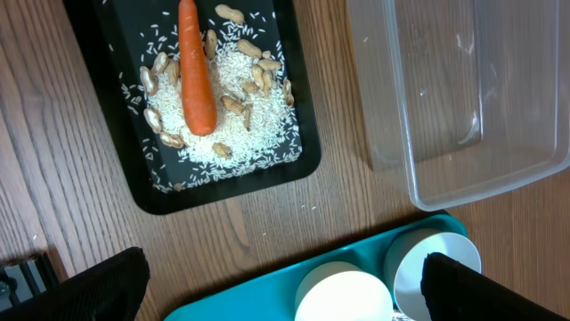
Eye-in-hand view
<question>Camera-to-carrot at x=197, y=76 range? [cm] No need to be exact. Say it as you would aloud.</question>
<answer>twenty-seven centimetres</answer>
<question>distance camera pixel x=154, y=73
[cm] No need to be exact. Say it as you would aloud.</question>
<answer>twenty-eight centimetres</answer>
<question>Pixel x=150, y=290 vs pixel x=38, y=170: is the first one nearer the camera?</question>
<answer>nope</answer>
